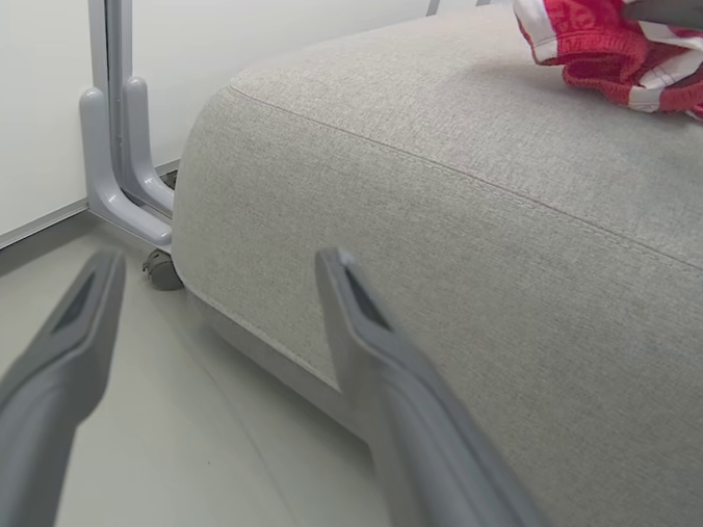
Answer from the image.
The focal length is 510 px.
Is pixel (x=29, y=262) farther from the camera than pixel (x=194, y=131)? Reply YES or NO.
YES

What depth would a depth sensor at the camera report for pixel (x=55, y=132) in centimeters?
about 59 cm

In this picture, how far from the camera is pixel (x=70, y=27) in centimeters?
about 54 cm

